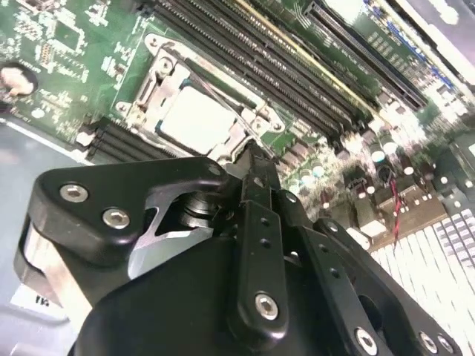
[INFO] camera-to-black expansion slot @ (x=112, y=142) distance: 227 millimetres
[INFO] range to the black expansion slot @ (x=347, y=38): 148 millimetres
